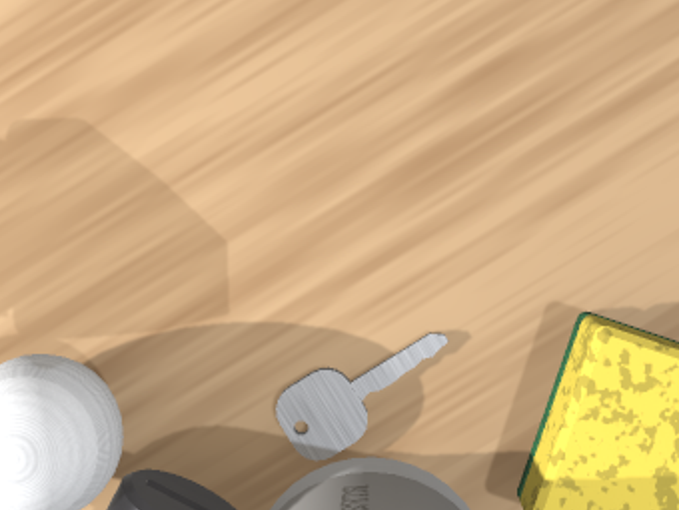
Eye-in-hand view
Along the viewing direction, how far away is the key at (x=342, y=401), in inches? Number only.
12.5

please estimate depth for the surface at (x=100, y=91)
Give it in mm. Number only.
315

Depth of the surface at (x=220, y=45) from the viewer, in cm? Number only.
31.2

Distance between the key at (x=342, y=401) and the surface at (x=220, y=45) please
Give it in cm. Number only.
10.2

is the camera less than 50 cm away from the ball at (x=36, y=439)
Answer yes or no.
Yes

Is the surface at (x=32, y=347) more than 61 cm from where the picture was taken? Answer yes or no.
No

